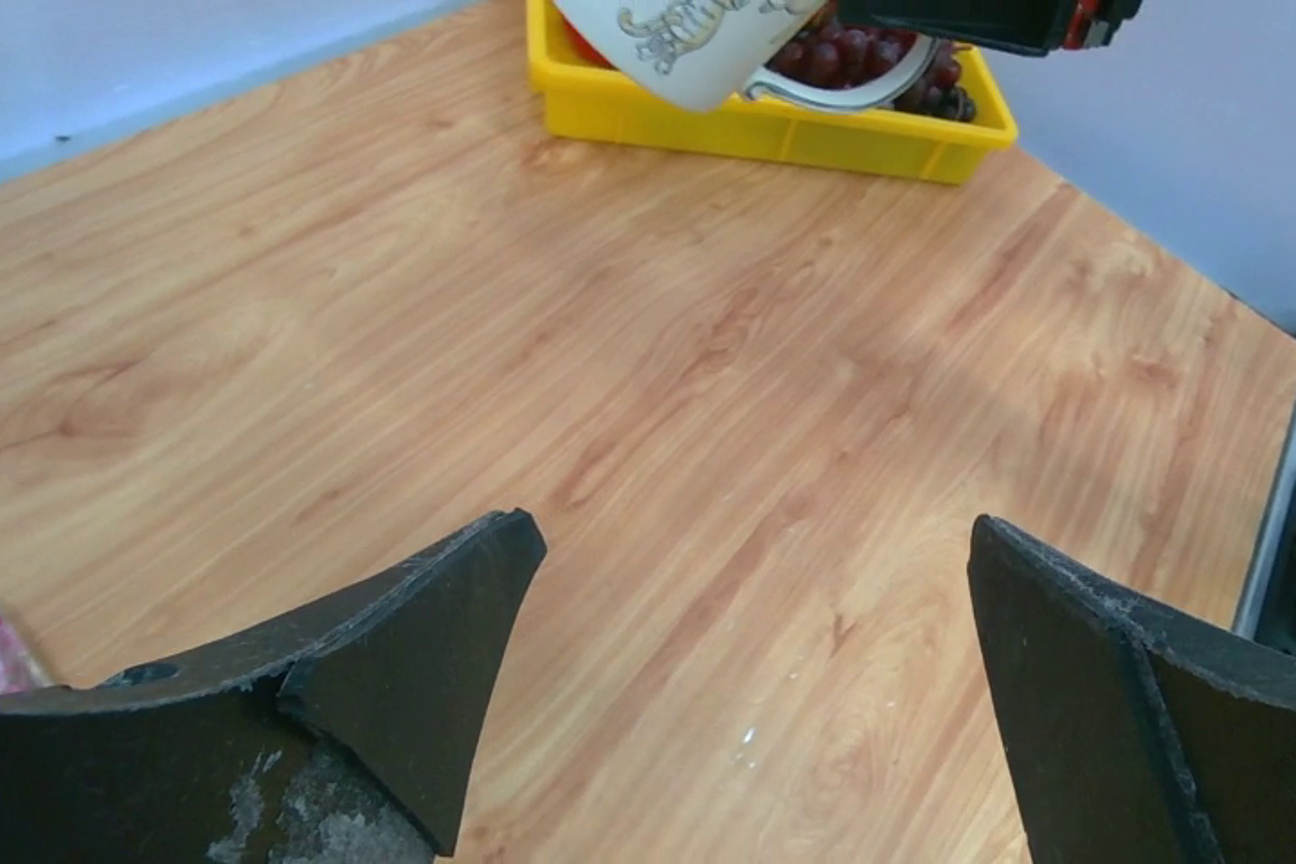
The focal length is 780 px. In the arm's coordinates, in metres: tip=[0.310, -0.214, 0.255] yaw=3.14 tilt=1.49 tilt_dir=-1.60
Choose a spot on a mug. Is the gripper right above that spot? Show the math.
Mug: pixel (690, 45)
Going straight down, the gripper lands at: (616, 776)
Offset right in the picture ≈ -0.016 m, ignoring height (the point only appears right of the landing spot because of the viewpoint)
Offset up in the picture ≈ 0.187 m
Picture right, in the arm's axes = (cos(yaw), sin(yaw)) = (cos(3.14), sin(3.14)) = (-1.000, 0.002)
Picture up, in the arm's axes = (-sin(yaw), cos(yaw)) = (-0.002, -1.000)
Move = offset right · picture right + offset up · picture up = -0.016 · (-1.000, 0.002) + 0.187 · (-0.002, -1.000) = (0.016, -0.187) m
New position = tip + move = (0.310, -0.214) + (0.016, -0.187) = (0.326, -0.401) m
Length of the move = √(0.016² + (-0.187)²) = 0.188 m
Lined up (within 0.02 m)? 0.188 ≥ 0.02, so no
